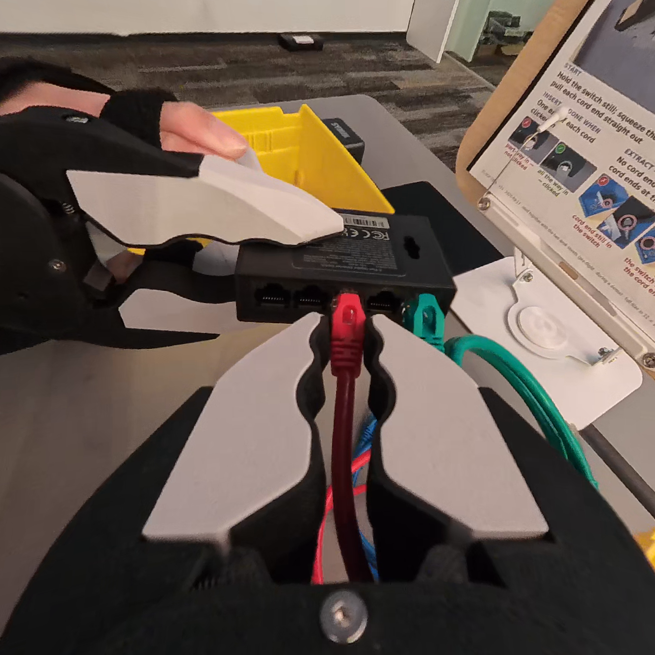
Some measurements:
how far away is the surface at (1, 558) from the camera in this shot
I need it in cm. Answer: The camera is 27.9 centimeters from the surface at (1, 558).
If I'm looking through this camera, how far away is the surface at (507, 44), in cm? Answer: Roughly 335.9 centimeters from the viewpoint.
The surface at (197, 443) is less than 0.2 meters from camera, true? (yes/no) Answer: yes
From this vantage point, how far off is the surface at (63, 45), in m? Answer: Approximately 2.288 meters.
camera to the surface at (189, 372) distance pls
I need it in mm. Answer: Maybe 381 millimeters.
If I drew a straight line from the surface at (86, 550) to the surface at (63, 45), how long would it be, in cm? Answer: 304.4 centimeters or so.
